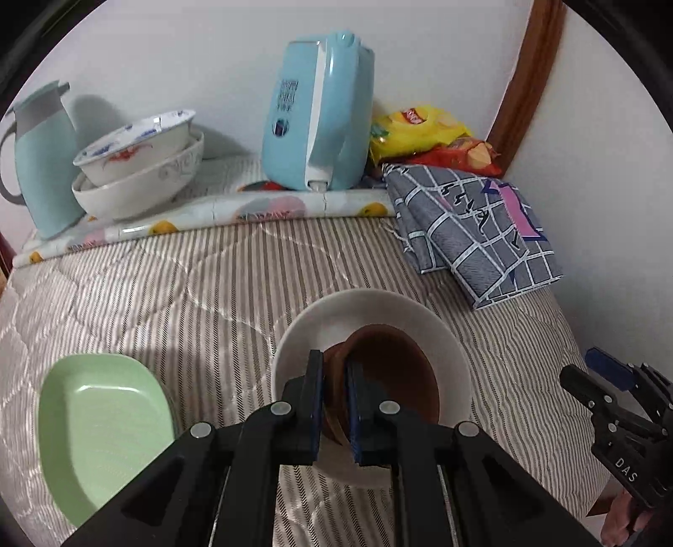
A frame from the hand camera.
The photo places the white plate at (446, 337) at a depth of 15.9 cm.
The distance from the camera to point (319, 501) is 13.5 cm.
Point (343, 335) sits 17.4 cm from the camera.
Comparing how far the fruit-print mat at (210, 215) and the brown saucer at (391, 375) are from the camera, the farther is the fruit-print mat.
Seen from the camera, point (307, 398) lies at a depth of 8.7 cm.
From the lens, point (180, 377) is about 16.8 cm away.
